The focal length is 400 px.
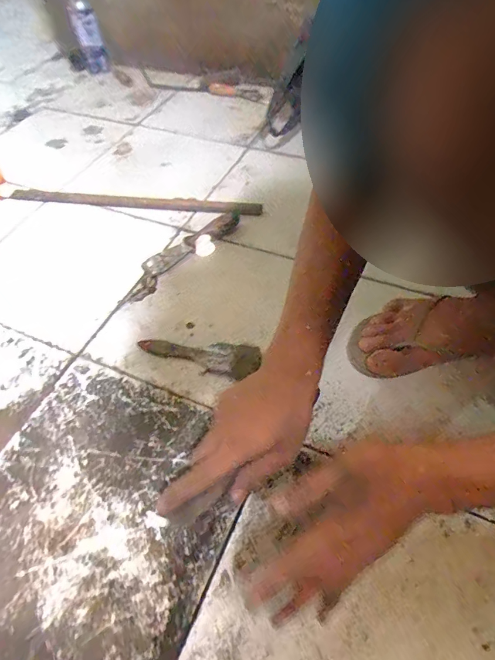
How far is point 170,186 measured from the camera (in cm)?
106.1

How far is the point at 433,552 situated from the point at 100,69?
1.431 meters

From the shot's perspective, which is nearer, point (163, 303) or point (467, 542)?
point (467, 542)

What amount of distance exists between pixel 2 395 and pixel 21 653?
0.300 meters

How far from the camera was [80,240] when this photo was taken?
0.828 meters

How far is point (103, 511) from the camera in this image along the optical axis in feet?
1.471

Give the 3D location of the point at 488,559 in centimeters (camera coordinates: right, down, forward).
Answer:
(24.5, 23.3, 40.5)

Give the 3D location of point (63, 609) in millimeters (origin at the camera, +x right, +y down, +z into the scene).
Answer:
(-182, 277, 394)

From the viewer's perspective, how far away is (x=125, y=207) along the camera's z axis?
79.0 centimetres

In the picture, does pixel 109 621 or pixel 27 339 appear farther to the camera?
pixel 27 339

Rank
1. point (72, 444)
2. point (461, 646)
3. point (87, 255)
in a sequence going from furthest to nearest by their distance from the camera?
1. point (87, 255)
2. point (72, 444)
3. point (461, 646)

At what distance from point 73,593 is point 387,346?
457 millimetres

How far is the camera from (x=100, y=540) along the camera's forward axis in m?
0.431

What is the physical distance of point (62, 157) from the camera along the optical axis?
0.966 meters

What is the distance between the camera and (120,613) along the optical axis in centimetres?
39.1

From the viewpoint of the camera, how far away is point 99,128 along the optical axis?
0.992 meters

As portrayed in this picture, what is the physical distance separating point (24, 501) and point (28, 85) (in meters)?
1.654

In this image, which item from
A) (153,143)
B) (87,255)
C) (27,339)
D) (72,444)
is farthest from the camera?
(153,143)

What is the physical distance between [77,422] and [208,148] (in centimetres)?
83.4

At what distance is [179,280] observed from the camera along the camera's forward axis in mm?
664

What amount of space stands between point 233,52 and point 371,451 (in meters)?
1.069

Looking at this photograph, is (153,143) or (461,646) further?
(153,143)

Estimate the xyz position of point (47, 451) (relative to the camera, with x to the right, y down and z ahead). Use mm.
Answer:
(-247, 150, 494)
